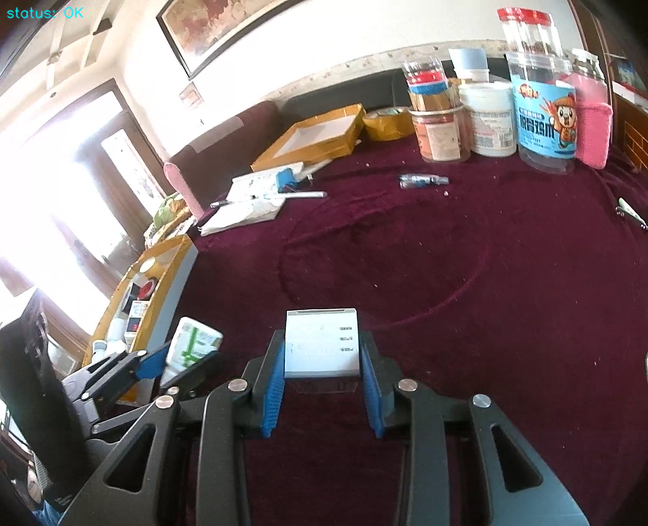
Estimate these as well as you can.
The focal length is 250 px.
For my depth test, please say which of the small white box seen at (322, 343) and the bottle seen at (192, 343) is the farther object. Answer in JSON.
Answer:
{"value": "bottle"}
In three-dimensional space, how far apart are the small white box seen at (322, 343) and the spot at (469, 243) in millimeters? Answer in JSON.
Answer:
{"value_mm": 173}
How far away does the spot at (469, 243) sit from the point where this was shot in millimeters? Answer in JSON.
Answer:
{"value_mm": 199}
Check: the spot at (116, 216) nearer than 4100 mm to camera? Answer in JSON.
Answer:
{"value": true}
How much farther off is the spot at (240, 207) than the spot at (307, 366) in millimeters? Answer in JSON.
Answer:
{"value_mm": 351}
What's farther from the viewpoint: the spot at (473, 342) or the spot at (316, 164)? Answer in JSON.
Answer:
{"value": "spot at (316, 164)"}
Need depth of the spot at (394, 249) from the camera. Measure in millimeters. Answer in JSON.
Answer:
{"value_mm": 231}
